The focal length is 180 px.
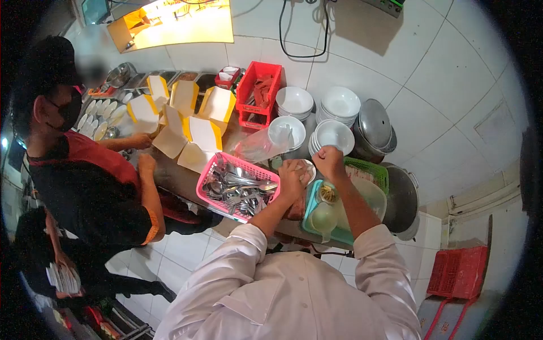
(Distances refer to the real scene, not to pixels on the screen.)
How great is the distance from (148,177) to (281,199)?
0.484 metres

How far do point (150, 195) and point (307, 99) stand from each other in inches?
30.03

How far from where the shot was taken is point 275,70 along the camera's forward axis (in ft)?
2.154

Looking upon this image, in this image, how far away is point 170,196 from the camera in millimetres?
789

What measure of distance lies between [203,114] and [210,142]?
0.662 feet

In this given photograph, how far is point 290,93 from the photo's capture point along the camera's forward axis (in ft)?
2.505

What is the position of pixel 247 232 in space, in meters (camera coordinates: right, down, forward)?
(-0.049, 0.147, 0.396)

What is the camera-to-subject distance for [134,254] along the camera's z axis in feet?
3.894

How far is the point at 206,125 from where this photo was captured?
613 mm

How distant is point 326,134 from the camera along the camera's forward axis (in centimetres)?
66.7

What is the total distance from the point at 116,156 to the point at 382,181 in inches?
42.96

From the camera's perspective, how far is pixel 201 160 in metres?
0.763

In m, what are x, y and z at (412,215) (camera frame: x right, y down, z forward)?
(0.841, 0.260, 0.727)

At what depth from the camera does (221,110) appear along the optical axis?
74.1 cm

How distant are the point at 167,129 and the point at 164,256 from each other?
1.220 meters

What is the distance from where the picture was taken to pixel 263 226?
450 millimetres

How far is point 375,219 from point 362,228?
37 mm

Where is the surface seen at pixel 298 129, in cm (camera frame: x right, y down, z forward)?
(13.1, -17.8, 72.5)
